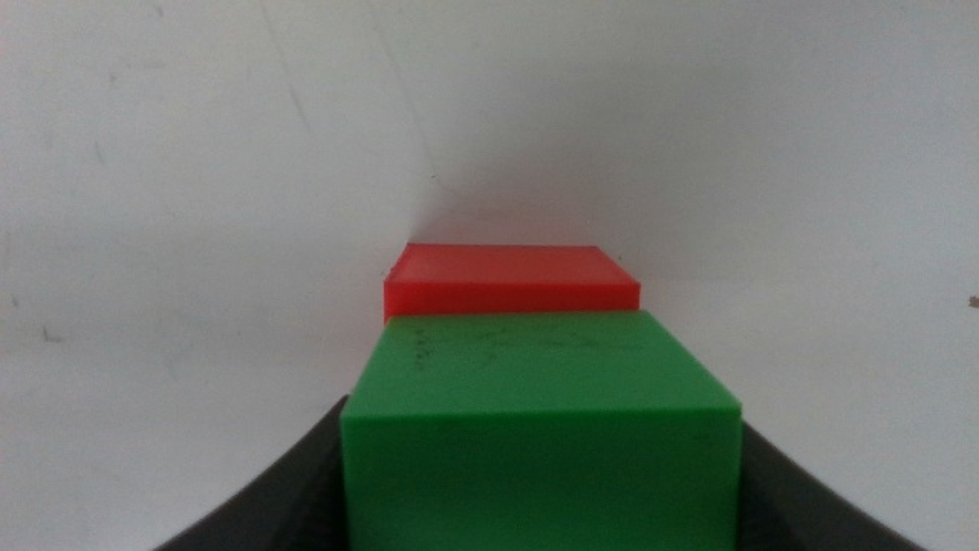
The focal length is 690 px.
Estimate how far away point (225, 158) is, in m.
0.168
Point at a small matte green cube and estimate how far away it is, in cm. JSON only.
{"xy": [542, 426], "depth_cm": 9.9}
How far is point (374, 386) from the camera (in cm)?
10.9
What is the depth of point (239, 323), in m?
0.178
